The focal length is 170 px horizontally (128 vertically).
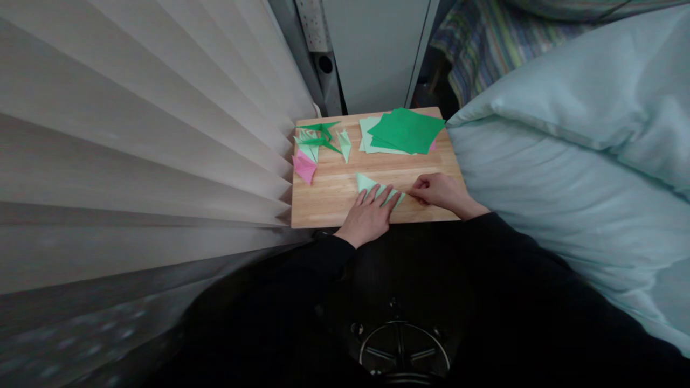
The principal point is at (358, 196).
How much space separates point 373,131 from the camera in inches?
17.87

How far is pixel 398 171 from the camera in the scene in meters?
0.411

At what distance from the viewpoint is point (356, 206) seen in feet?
1.199

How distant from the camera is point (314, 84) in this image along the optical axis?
693mm

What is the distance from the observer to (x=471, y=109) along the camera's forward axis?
375 mm

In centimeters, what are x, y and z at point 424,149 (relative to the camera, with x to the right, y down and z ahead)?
(16.4, -15.5, 42.6)

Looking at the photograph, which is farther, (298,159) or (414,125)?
(414,125)

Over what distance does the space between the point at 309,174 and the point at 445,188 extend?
0.297m

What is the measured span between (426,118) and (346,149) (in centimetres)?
24.1

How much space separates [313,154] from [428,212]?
337 mm

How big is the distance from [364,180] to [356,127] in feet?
0.688

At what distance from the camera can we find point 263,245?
0.360 m

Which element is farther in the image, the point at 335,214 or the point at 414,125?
the point at 414,125

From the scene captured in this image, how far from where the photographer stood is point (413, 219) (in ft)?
1.229

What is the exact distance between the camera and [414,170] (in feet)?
1.342

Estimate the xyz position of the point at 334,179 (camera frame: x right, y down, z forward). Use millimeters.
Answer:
(-57, -53, 416)

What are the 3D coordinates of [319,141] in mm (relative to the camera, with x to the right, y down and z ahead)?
(-97, -184, 434)

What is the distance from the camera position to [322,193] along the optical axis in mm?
404

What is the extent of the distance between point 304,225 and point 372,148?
0.298 m

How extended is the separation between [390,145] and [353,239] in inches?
12.58
